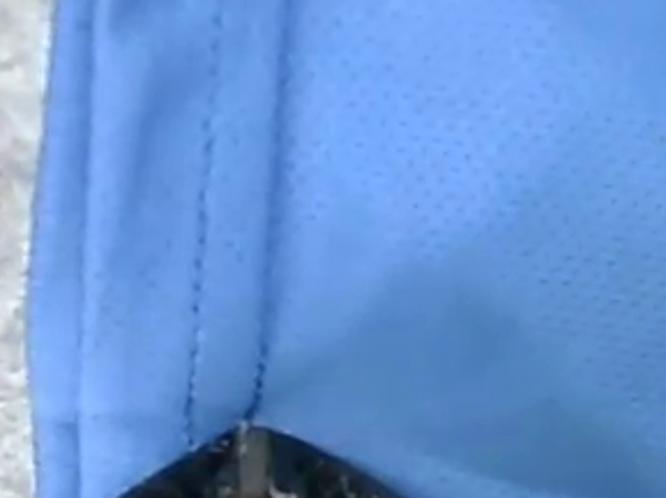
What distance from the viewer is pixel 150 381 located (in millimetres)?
114

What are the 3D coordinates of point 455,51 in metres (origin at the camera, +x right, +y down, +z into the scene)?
(0.012, -0.020, 0.106)

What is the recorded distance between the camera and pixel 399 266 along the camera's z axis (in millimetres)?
112

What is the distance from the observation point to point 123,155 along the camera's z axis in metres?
0.107

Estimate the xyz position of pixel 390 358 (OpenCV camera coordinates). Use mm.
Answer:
(6, 12, 115)

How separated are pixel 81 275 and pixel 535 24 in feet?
0.175

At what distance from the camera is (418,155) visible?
0.357 ft

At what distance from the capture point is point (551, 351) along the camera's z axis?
4.52 inches

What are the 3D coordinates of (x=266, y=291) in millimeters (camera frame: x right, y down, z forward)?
(-7, 5, 113)

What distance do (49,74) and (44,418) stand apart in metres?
0.038

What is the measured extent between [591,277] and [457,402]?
20 millimetres

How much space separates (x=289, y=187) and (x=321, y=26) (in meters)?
0.017

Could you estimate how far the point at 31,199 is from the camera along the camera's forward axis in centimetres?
11.4

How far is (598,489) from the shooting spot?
0.393 ft

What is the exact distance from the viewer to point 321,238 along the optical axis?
111 mm

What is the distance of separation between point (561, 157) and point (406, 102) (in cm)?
1.7

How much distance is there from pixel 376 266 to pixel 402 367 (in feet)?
0.040

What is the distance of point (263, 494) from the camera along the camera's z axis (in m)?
0.113
